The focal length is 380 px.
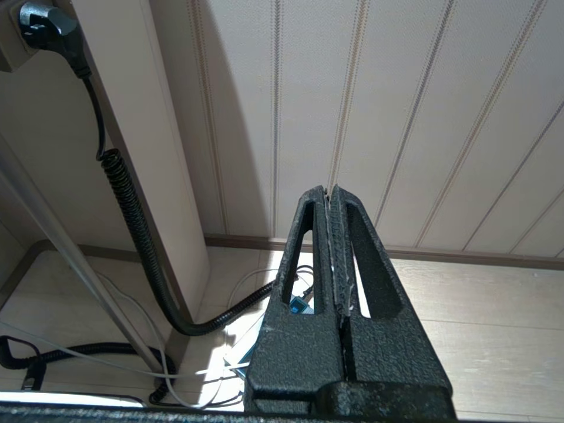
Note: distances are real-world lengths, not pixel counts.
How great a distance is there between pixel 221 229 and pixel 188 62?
0.46m

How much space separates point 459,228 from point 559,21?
448 mm

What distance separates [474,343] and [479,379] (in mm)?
74

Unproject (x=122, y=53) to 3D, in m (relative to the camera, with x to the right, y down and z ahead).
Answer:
(-0.185, -0.184, 0.443)

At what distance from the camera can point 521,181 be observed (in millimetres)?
684

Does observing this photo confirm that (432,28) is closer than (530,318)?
Yes

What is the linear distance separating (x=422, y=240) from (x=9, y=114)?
2.851 feet

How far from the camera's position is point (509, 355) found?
0.80 m

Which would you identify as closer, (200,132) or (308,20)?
(308,20)

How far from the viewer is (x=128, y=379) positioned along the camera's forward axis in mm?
800

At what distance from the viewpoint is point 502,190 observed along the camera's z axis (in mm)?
713

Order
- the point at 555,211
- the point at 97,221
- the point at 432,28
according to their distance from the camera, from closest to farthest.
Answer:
1. the point at 432,28
2. the point at 555,211
3. the point at 97,221

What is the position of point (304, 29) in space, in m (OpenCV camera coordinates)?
(0.032, -0.269, 0.558)

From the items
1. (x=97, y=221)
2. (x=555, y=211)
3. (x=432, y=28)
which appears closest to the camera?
(x=432, y=28)

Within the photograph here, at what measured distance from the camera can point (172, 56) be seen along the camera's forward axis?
617mm

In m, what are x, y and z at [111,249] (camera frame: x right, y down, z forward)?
(-0.451, 0.099, 1.010)

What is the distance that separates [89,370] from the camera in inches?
31.92

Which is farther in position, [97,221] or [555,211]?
[97,221]

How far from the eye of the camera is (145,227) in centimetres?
54.0

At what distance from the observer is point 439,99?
0.60 m

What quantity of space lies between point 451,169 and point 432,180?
0.141 feet

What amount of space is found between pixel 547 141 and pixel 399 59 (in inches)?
11.53

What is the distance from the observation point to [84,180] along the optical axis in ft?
2.62
